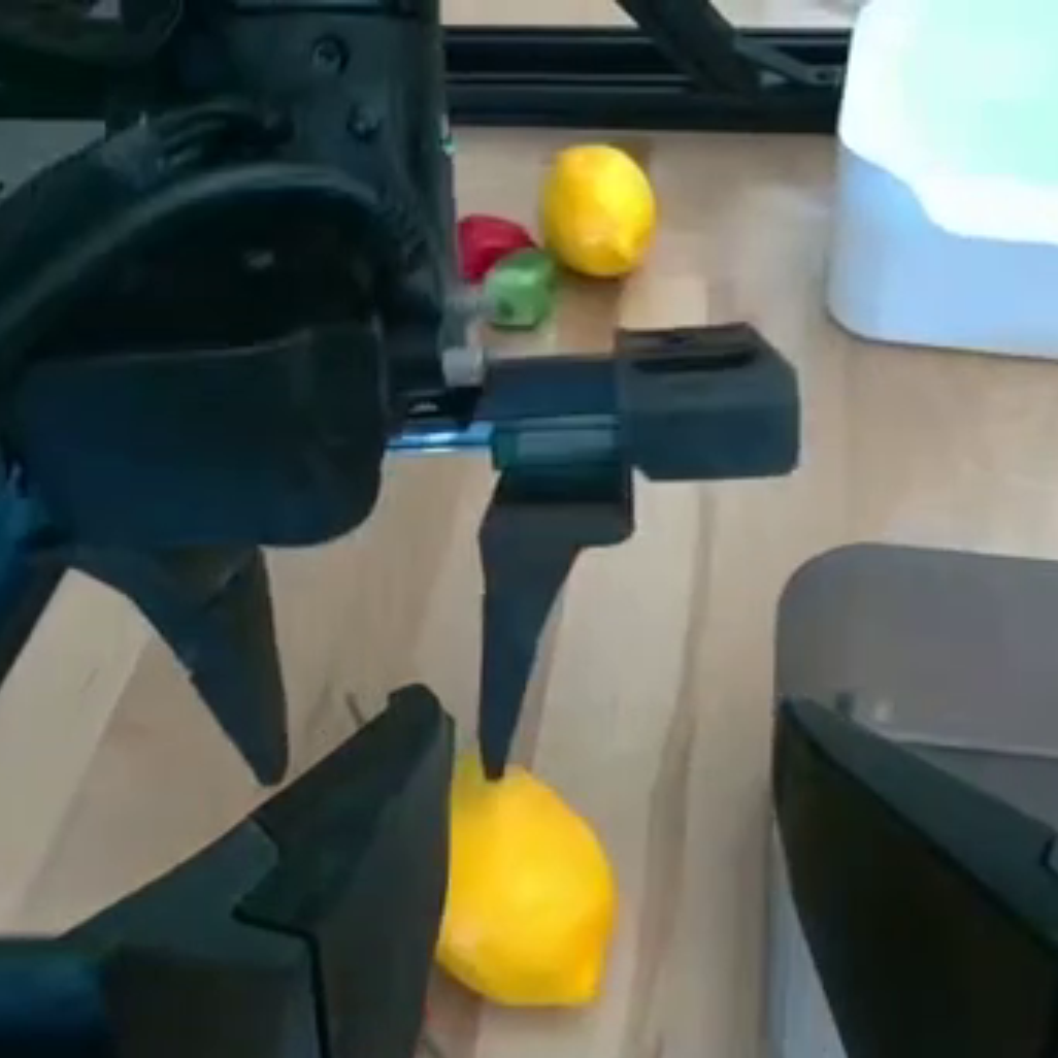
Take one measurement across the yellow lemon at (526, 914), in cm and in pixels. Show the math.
Real size ≈ 5.3 cm
Edge pixels: (519, 1005), (538, 780)
Size in the image = √((538 − 519)² + (1005 − 780)²) = 226 px
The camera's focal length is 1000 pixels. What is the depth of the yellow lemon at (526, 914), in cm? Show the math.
Depth = focal length × real size ÷ size in the image = 1000 × 5.3 ÷ 226 = 23.5 cm
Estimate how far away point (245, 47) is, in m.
0.162
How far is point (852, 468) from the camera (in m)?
0.370
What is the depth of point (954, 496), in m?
0.358
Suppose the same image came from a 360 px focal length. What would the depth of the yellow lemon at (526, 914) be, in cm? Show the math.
Depth = focal length × real size ÷ size in the image = 360 × 5.3 ÷ 226 = 8.4 cm
